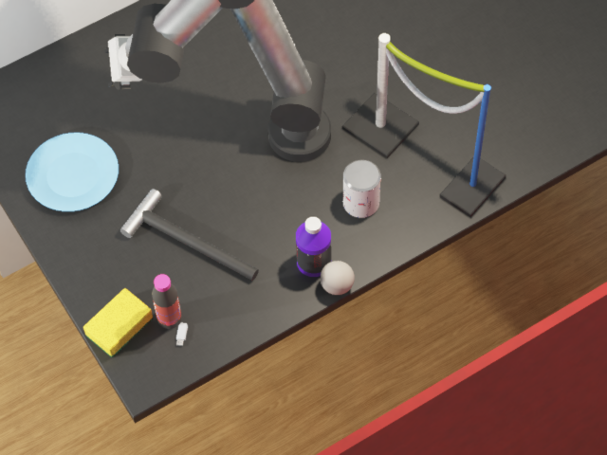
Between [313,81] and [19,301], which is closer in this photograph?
[313,81]

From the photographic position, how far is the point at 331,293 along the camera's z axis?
299.6 cm

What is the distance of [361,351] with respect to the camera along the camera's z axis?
3841 mm

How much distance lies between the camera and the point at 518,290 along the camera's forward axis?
3919mm

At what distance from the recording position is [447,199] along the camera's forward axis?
3.115 meters

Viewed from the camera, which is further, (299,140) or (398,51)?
(299,140)

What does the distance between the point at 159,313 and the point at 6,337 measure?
105.6 cm

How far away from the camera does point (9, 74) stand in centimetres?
330.7

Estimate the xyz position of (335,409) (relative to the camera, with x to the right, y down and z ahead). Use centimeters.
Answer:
(7.8, 44.7, 376.3)

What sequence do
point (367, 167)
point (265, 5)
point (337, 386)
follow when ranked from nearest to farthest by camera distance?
point (265, 5), point (367, 167), point (337, 386)

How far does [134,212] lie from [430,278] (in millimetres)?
1086

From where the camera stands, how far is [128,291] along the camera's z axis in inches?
117.90

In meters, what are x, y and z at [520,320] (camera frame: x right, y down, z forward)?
(0.547, 0.236, 3.876)

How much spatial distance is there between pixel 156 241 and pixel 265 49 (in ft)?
1.537

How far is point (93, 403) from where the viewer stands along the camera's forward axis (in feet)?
12.413

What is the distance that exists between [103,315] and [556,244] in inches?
57.49

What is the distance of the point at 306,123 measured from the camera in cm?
307.1

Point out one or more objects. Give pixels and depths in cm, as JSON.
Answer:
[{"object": "can", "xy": [361, 189], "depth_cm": 301.6}, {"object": "bottle", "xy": [313, 246], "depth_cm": 295.0}]
